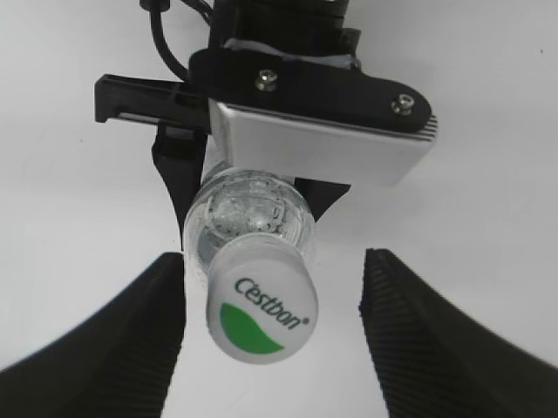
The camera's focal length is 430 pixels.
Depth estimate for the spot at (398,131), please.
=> About 13.1 cm from the camera.
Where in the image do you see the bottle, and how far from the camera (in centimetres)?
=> (248,214), 17.3 cm
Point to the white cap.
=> (261,309)
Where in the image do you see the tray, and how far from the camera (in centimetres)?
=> I'd need a view that shows the tray, and this one doesn't.
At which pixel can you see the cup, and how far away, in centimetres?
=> No cup in view, so I can't say.
